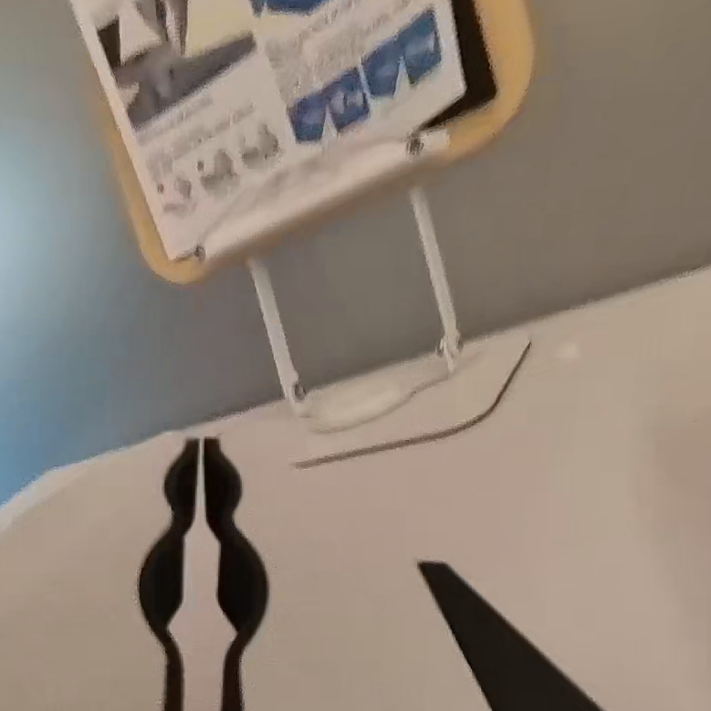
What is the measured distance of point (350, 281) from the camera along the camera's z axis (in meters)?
0.67

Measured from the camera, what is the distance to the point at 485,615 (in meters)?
0.09

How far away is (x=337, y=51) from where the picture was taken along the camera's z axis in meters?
0.55

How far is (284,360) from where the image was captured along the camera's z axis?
62.3 cm

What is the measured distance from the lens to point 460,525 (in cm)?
34.8
